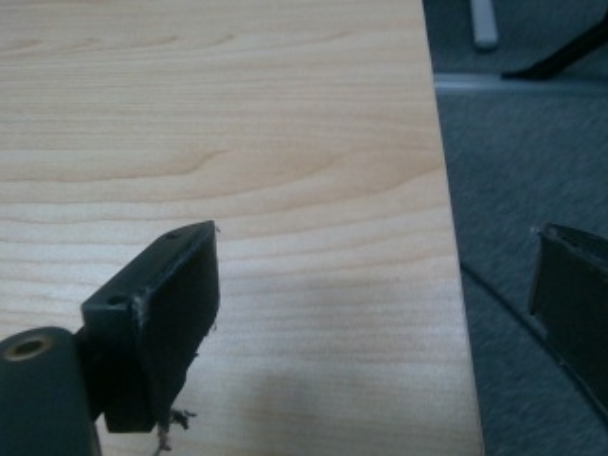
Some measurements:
Quick one: depth of pixel (x=103, y=255)? Answer in millimetres. No need to be exact. Leave out the unit.
Answer: 150
Taking depth into account, what's the distance between pixel (x=35, y=282) and pixel (x=192, y=139)? Answer in millimetres. No need to be exact. Leave out the unit.
Answer: 81
is pixel (x=192, y=139) further away than 300 mm from cam
Answer: no
Is pixel (x=35, y=282) more distant from the camera than 70 mm?
Answer: yes
From this vantage point, how far off is pixel (x=426, y=86)? Answer in millimetres. No need to be exact. Leave out the unit.
Answer: 191
